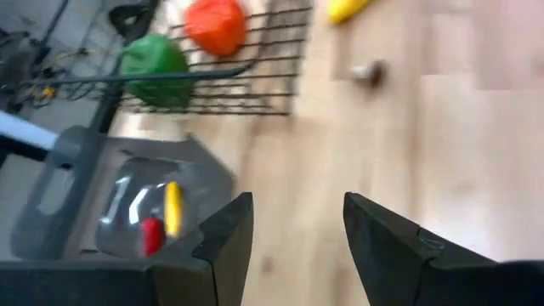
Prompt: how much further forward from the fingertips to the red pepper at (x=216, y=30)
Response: Around 25.4 cm.

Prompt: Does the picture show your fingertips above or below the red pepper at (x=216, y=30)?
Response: Below.

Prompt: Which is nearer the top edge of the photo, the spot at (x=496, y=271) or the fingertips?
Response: The fingertips.

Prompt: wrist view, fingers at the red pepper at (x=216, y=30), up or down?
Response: Up.

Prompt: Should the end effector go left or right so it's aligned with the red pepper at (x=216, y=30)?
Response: Left.

